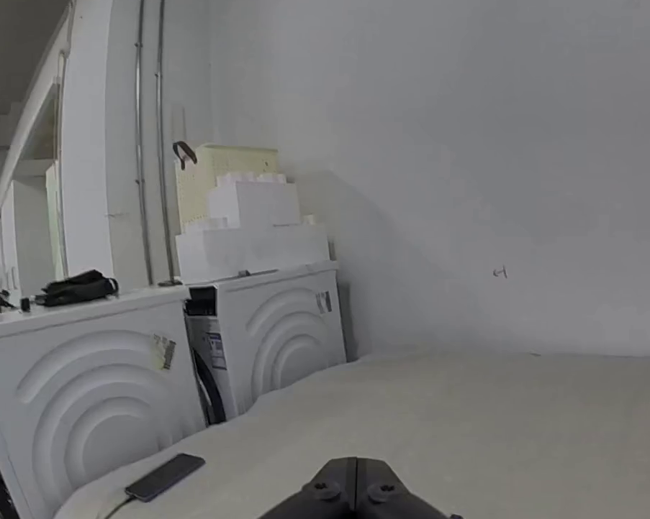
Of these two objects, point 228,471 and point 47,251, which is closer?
point 228,471

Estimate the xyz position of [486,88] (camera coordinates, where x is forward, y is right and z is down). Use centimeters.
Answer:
(122.5, 52.9, -58.5)

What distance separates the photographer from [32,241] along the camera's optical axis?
12.411 feet

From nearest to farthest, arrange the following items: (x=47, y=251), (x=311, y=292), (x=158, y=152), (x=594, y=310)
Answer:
(x=594, y=310) < (x=311, y=292) < (x=158, y=152) < (x=47, y=251)

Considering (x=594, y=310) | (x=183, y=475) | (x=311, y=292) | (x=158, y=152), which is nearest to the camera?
(x=183, y=475)

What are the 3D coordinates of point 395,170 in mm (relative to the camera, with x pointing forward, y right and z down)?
(1482, 259, -336)

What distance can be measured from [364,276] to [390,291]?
131 millimetres

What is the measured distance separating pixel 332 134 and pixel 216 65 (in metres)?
1.01

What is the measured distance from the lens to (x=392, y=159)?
1.49 metres

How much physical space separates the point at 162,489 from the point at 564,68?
152.3cm

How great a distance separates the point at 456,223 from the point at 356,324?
0.59 meters

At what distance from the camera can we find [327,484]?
9.0 centimetres

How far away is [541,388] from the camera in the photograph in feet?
2.77

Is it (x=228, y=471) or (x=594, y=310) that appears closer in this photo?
(x=228, y=471)

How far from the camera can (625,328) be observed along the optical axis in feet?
3.26

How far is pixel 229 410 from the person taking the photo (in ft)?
3.70

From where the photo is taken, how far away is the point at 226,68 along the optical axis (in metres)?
2.09

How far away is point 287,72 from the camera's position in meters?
1.79

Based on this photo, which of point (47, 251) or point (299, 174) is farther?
point (47, 251)

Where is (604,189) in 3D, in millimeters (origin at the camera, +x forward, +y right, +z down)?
(1017, 824, -223)

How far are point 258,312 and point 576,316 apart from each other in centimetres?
98.7

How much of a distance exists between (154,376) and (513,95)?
4.398 ft

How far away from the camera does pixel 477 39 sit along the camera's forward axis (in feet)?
4.00
